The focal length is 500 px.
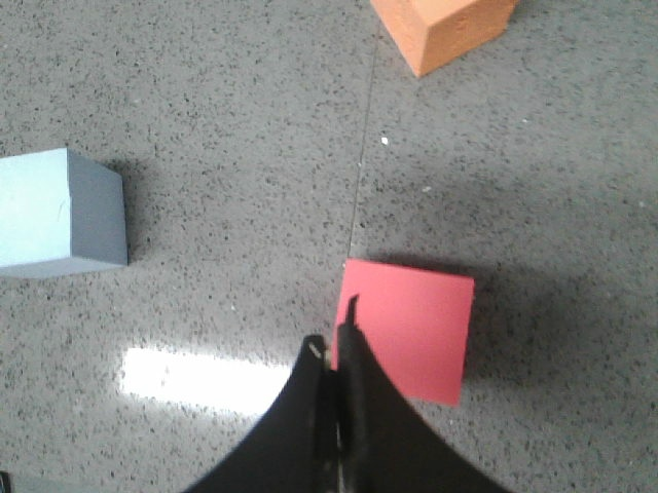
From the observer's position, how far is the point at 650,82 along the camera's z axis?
305mm

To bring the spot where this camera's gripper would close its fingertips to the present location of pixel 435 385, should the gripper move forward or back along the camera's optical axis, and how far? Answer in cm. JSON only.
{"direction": "forward", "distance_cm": 11.8}

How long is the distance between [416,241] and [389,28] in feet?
0.45

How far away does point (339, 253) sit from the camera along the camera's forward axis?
0.31 m

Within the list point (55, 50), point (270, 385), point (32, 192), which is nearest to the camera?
point (32, 192)

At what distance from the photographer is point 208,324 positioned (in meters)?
0.31

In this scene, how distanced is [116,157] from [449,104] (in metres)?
0.22

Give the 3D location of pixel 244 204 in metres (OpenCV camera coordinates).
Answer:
(-0.052, -0.019, 0.319)

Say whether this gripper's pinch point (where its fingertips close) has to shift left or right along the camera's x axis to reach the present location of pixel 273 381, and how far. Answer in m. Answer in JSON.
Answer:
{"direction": "left", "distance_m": 0.034}

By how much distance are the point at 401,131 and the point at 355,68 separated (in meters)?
0.05

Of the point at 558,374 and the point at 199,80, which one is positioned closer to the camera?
the point at 558,374

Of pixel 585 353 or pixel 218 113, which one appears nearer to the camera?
pixel 585 353

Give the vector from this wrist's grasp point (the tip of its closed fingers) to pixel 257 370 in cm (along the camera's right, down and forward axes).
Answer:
(-4.4, 4.9, 18.7)

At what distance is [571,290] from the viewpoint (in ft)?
0.96

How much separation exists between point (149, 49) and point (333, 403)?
314 millimetres

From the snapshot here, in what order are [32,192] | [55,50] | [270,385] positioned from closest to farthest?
[32,192]
[270,385]
[55,50]

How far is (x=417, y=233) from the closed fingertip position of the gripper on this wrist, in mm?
198

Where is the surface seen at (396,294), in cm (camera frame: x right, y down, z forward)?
(3.4, 2.9, 24.2)

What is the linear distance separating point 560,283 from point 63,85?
34.1 cm

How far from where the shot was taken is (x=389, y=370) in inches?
9.36

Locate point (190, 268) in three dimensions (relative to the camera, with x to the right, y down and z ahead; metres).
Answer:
(-0.084, 0.021, 0.317)

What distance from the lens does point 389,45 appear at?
12.81 inches

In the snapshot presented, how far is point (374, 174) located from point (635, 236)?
15.4 centimetres

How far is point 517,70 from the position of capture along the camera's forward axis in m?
0.32

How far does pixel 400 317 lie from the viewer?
0.789 ft

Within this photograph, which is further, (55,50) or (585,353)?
(55,50)

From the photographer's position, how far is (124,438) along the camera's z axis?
12.02 inches
